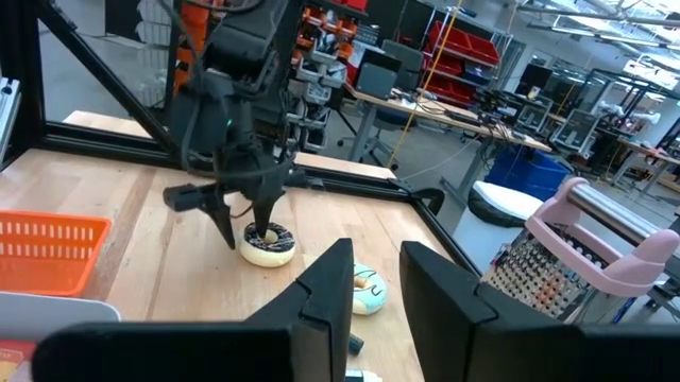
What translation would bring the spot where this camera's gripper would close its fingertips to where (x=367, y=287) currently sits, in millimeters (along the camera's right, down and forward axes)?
(25, 111, 358)

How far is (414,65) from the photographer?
300.2 cm

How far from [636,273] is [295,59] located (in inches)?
82.23

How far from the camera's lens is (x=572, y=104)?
4.69 metres

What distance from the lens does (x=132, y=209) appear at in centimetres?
49.4

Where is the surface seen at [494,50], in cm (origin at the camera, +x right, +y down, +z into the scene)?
(207.0, -191.6, 460.0)

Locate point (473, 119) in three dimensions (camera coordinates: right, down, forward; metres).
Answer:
(1.029, -0.567, 2.667)

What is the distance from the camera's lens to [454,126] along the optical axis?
2.42 m

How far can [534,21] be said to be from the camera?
15.226 ft

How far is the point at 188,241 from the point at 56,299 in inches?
8.54

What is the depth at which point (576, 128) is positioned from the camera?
185.23 inches

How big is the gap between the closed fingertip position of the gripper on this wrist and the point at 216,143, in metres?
0.28

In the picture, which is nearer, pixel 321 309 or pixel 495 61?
pixel 321 309

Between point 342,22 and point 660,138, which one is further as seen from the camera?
point 660,138

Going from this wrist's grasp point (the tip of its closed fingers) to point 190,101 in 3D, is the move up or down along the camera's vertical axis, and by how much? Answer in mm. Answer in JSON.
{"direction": "up", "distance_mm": 108}

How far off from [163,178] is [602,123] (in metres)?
5.73

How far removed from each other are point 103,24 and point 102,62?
3687mm

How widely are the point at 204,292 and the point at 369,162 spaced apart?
8.829ft

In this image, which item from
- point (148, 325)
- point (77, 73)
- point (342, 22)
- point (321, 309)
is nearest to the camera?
point (148, 325)

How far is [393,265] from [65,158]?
1.841 feet

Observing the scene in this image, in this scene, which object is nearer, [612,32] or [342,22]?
[342,22]

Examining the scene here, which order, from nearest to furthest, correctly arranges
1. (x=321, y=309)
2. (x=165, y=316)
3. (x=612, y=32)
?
(x=321, y=309)
(x=165, y=316)
(x=612, y=32)

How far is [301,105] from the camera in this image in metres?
2.29

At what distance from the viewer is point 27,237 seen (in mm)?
363

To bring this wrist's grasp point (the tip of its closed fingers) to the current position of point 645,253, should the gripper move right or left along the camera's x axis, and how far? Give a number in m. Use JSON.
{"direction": "right", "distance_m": 0.261}

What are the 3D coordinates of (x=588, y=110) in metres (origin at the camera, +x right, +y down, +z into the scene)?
(3.403, -1.121, 4.682)

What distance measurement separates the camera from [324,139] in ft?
7.99
